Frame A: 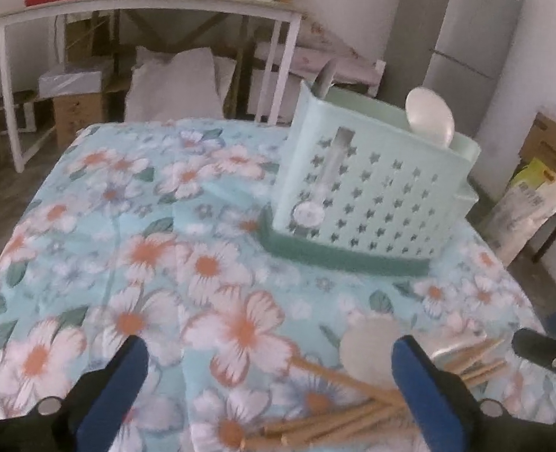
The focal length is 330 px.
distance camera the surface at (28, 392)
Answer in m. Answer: Depth: 0.130 metres.
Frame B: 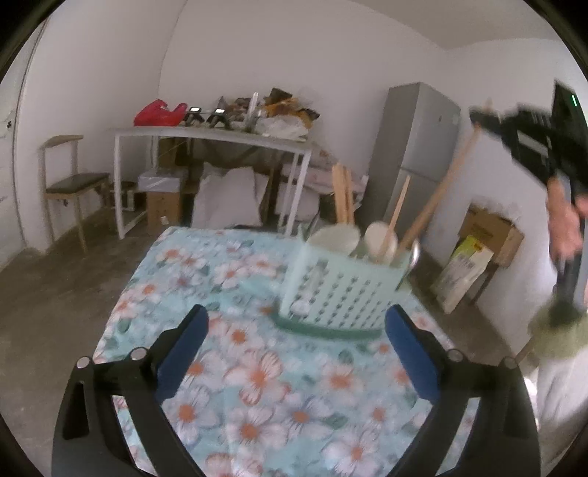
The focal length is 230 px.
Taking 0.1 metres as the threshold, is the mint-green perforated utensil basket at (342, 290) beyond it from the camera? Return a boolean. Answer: True
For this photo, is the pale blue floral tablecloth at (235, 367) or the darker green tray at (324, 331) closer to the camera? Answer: The pale blue floral tablecloth, I think.
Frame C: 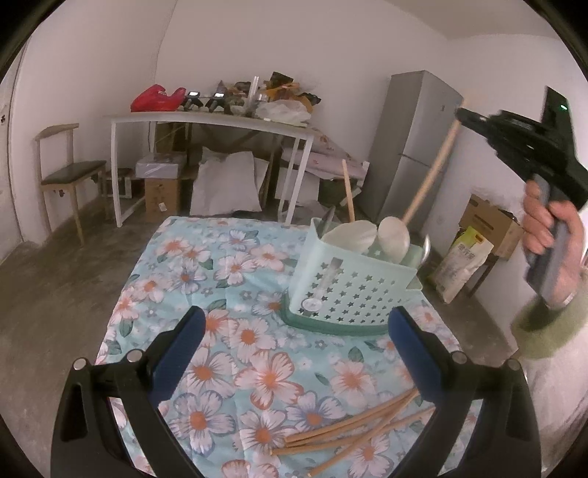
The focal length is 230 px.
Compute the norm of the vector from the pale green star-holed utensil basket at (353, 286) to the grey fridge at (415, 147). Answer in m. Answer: Looks like 1.940 metres.
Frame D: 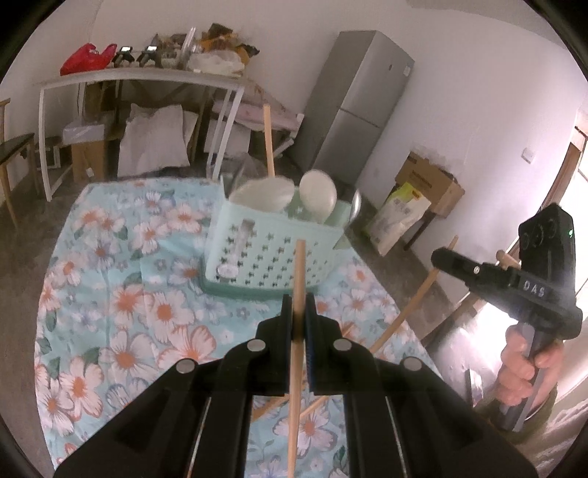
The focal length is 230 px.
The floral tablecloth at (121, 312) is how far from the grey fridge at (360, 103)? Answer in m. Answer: ~2.110 metres
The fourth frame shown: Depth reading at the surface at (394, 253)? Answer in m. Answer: Its depth is about 1.625 metres.
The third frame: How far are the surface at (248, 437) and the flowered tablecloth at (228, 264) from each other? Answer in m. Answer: Somewhere around 0.260 metres.
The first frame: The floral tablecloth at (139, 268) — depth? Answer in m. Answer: 0.223 metres or so.
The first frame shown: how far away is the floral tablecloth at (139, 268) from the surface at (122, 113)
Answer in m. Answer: Just about 1.368 metres.
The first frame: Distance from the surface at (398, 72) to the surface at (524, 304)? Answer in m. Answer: It's about 1.983 metres.
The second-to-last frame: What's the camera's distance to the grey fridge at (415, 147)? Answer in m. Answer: I'd estimate 1.639 metres.
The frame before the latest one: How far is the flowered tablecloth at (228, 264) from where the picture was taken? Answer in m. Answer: Around 0.357 metres.
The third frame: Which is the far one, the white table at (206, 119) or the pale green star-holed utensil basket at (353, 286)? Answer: That's the white table.
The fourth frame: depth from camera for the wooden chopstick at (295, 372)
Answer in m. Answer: Around 0.099 metres.
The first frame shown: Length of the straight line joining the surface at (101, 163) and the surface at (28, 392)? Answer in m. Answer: Straight line: 0.273 metres.
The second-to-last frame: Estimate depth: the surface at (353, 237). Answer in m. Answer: I'd say 0.232 metres.
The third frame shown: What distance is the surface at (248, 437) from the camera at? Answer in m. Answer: I'd say 0.156 metres.
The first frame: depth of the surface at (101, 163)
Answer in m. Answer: Estimated at 0.335 metres.
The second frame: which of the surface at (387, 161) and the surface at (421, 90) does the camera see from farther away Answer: The surface at (387, 161) is the more distant one.
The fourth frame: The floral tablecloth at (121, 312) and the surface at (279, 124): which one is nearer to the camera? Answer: The nearer one is the floral tablecloth at (121, 312).
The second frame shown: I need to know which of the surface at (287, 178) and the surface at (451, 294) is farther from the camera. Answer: The surface at (287, 178) is deeper.
